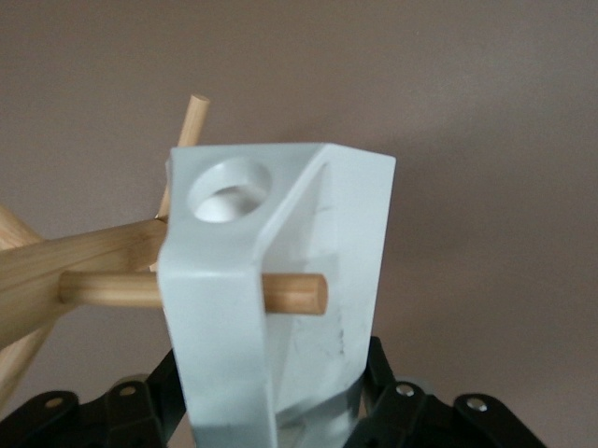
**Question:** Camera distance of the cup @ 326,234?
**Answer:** Somewhere near 108 mm.

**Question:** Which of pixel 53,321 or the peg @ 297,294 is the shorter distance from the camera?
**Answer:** The peg @ 297,294 is closer.

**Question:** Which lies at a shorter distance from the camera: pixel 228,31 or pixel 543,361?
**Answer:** Closer: pixel 228,31

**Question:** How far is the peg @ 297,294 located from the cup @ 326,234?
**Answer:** Estimated: 32 mm.

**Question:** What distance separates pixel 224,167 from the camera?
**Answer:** Its depth is about 95 mm.

